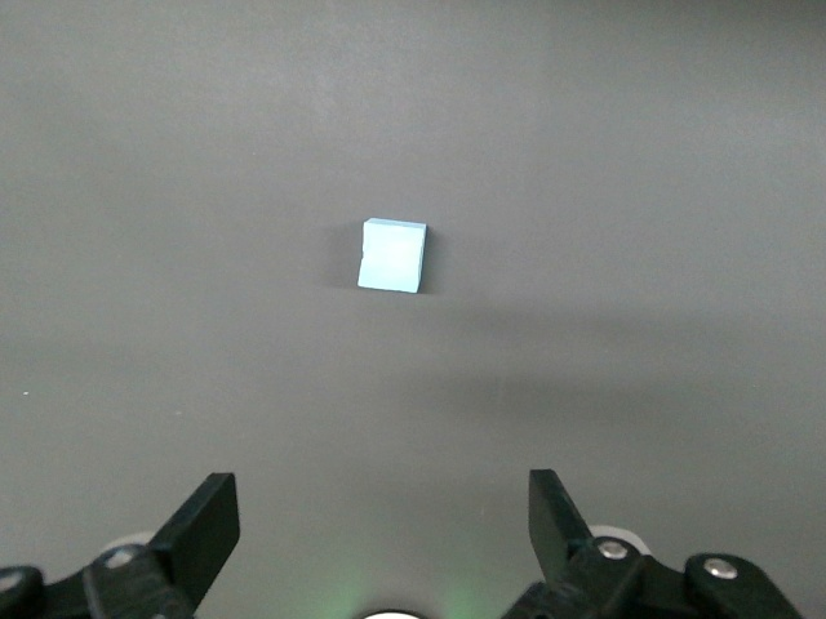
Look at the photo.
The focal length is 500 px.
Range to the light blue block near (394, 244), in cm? 47.3 centimeters
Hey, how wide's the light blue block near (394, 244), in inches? 2.3 inches
